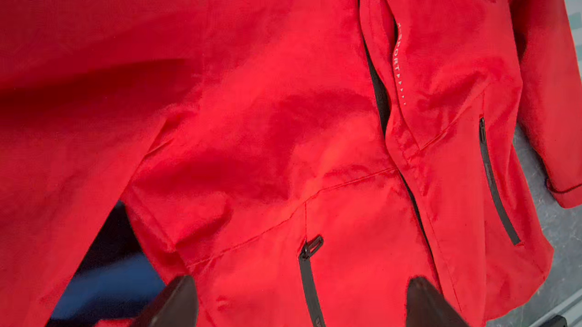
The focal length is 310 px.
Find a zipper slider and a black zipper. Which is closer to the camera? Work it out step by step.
Zipper slider: pixel (314, 244), depth ≈ 28.2 cm
Black zipper: pixel (484, 146), depth ≈ 43.1 cm
Compare the depths: 28.2 < 43.1
Closer to the camera: zipper slider
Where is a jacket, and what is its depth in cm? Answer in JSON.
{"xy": [265, 44], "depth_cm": 24.4}
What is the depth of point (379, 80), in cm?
35.7
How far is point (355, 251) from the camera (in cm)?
30.8
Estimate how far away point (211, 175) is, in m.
0.208
